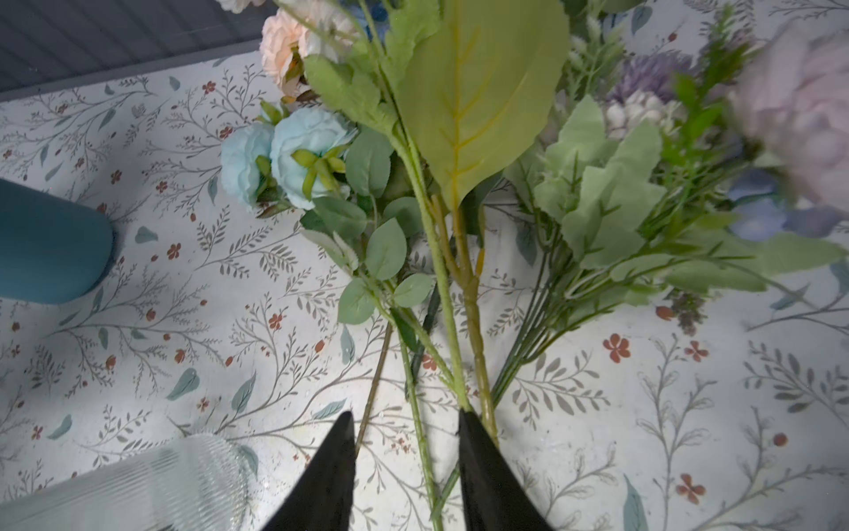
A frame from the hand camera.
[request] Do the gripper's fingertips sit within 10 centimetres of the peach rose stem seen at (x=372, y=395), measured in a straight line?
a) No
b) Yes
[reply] a
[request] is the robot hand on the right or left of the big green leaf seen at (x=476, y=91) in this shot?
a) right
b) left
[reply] b
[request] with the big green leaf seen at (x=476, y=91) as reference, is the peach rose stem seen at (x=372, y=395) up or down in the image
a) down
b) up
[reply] a
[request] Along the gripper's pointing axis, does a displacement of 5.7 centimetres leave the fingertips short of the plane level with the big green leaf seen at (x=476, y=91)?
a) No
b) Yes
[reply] b
